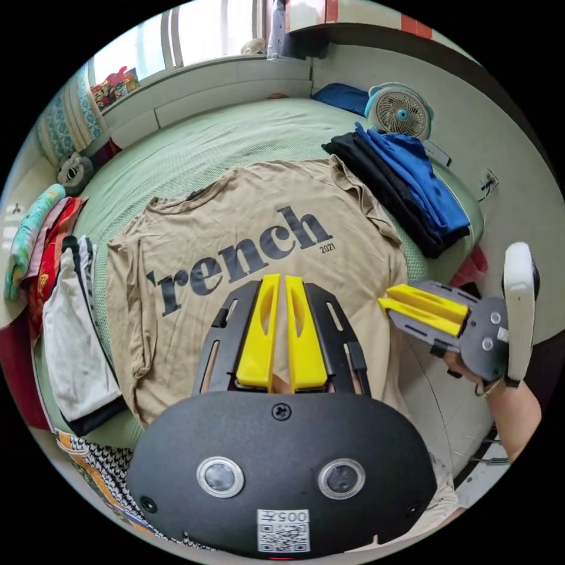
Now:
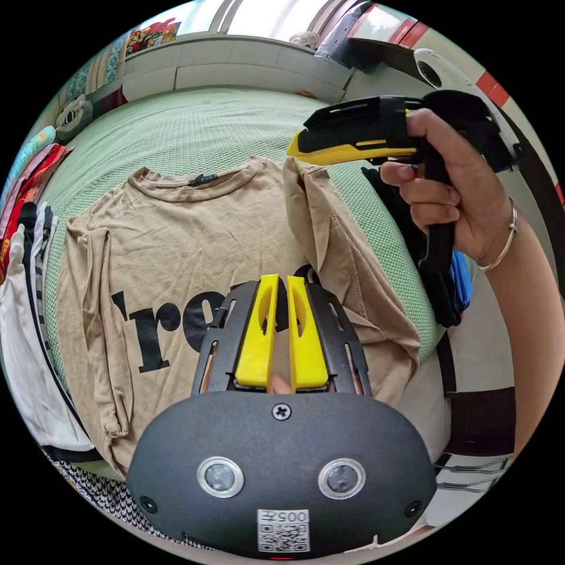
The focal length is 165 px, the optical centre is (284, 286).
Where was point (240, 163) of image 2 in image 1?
[219, 175]
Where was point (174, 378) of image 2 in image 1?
[183, 314]
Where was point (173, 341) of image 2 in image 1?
[184, 292]
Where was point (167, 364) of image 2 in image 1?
[179, 306]
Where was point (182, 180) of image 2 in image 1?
[182, 198]
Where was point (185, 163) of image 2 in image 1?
[182, 187]
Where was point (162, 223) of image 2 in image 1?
[173, 227]
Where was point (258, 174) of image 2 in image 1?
[231, 179]
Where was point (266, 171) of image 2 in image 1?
[237, 175]
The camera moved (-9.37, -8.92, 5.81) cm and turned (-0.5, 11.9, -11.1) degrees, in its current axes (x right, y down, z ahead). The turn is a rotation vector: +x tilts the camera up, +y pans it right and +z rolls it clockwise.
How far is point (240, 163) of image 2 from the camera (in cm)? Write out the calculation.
In image 1: (219, 175)
Lens distortion: too large to triangulate
Depth ≈ 24.8 cm
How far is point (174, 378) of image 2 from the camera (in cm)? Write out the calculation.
In image 1: (183, 314)
Lens distortion: too large to triangulate
Depth ≈ 13.5 cm
